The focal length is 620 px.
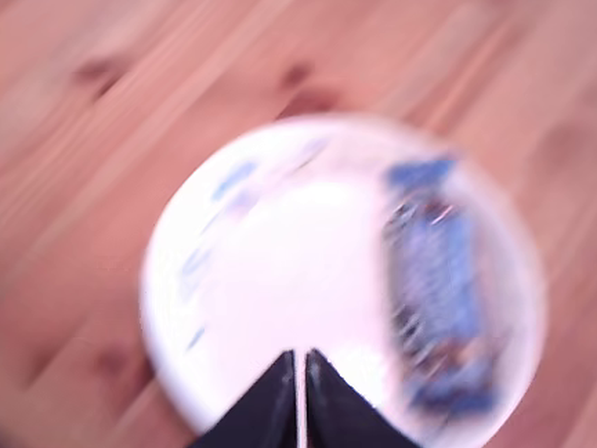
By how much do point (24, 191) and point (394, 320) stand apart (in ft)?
0.727

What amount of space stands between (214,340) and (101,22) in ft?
0.755

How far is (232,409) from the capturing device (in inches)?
3.99

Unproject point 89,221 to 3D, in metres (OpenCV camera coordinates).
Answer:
(-0.119, -0.001, 0.353)

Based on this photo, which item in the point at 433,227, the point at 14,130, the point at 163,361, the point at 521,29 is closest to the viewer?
the point at 163,361

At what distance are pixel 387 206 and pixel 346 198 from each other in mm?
24

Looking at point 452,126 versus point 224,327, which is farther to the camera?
point 452,126

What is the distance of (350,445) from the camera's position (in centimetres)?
9.0

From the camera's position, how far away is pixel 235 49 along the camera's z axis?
411 mm

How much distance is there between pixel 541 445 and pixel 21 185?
31.7cm

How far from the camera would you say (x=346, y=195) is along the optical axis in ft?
1.177

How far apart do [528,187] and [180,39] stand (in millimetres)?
240

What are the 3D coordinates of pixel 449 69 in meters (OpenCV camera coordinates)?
(0.100, -0.101, 0.418)

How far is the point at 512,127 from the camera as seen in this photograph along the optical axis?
1.320 feet

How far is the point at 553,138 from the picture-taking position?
1.319ft

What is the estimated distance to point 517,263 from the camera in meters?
0.324

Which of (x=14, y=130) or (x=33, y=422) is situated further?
(x=14, y=130)

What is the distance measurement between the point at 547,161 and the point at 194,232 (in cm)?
22.3

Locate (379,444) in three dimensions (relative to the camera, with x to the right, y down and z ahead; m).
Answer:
(0.012, 0.032, 0.090)

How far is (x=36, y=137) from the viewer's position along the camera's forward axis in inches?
14.67

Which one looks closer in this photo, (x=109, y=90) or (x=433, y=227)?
(x=433, y=227)

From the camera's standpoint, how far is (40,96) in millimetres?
385

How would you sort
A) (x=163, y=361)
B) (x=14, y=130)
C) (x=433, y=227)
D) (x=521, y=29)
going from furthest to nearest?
(x=521, y=29) → (x=14, y=130) → (x=433, y=227) → (x=163, y=361)
